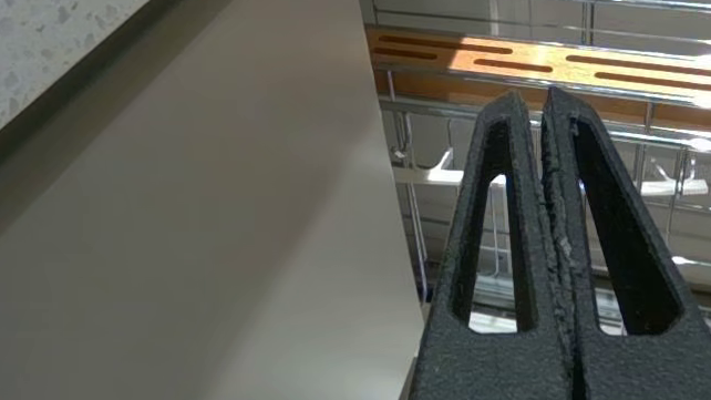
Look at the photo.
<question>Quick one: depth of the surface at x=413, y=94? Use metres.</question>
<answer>about 0.630 meters</answer>
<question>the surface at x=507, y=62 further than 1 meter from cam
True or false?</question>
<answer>false</answer>
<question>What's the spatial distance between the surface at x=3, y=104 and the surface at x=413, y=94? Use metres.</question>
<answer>about 0.492 meters</answer>
